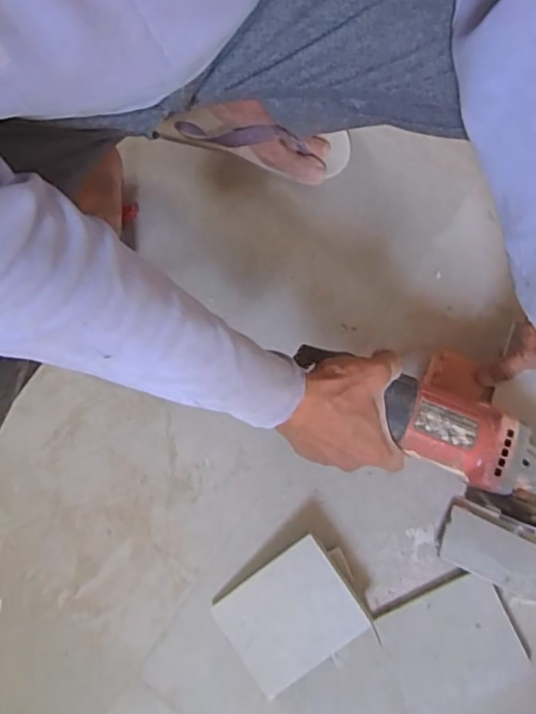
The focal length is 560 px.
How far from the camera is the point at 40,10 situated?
0.674 feet

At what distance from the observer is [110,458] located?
0.590 meters

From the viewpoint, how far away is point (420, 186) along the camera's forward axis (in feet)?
1.990

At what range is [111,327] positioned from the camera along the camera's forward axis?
0.321m

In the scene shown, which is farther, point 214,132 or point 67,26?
point 214,132

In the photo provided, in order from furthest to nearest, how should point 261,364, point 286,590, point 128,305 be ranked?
point 286,590
point 261,364
point 128,305

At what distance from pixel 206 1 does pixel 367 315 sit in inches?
15.11

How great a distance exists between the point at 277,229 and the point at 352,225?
0.276 ft

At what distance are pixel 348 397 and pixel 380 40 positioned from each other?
24.6 cm

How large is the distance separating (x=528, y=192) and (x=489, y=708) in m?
0.454

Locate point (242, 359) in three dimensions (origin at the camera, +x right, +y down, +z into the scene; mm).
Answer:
(-16, 0, 365)

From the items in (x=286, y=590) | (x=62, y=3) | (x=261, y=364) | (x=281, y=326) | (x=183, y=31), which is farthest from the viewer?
(x=281, y=326)

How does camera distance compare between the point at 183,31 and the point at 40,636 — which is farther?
the point at 40,636

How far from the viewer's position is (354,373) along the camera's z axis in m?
0.406

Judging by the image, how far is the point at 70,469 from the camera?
593mm

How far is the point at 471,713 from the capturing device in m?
0.515

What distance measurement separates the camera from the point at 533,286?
1.377 feet

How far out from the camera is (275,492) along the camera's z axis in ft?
1.864

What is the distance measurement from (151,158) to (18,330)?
392mm

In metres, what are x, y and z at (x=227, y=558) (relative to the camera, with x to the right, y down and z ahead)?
(-0.037, 0.192, 0.562)

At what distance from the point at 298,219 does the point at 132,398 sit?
0.263 metres

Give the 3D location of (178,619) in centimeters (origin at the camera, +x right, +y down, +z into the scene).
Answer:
(-8.2, 24.5, 56.0)
